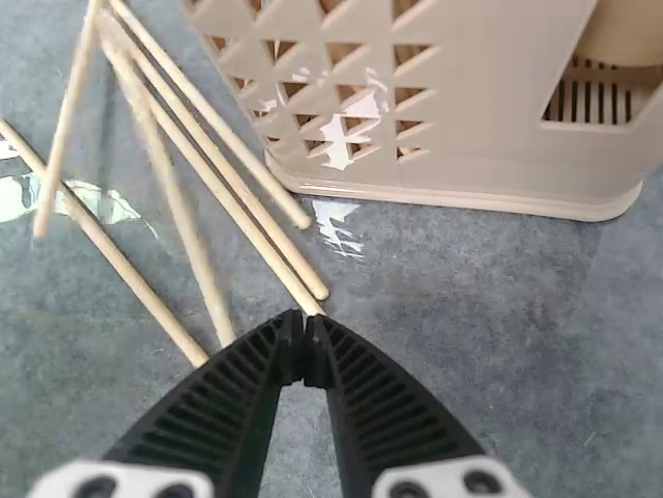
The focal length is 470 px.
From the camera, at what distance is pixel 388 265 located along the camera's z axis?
18.3 cm

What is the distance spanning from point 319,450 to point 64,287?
0.126 meters

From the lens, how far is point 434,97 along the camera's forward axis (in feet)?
0.407

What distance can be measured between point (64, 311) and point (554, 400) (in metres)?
0.192

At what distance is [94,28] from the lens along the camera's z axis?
0.792 ft

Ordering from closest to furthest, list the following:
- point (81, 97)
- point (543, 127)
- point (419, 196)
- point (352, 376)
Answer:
point (352, 376) → point (543, 127) → point (419, 196) → point (81, 97)

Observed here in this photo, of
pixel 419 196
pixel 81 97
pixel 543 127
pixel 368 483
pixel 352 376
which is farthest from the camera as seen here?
pixel 81 97

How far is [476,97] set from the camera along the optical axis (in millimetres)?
121

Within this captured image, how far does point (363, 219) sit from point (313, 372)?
8.3 cm

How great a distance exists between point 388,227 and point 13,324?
161 mm

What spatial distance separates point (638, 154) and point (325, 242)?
110 millimetres

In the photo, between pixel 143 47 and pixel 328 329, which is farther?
pixel 143 47

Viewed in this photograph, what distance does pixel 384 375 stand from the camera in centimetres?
10.2

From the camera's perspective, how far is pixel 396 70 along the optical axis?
4.58 inches

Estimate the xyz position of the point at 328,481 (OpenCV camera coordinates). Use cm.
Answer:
(-0.5, 8.0, 16.2)

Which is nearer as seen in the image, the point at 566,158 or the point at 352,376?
the point at 352,376

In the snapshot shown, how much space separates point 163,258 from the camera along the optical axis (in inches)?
7.71

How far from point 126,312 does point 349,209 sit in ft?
0.328

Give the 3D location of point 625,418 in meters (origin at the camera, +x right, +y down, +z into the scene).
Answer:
(0.094, 0.056, 0.156)

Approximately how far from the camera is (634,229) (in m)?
0.175

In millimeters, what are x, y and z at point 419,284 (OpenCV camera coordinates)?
(29, 14, 179)

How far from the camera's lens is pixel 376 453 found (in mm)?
83

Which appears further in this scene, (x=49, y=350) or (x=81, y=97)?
(x=81, y=97)
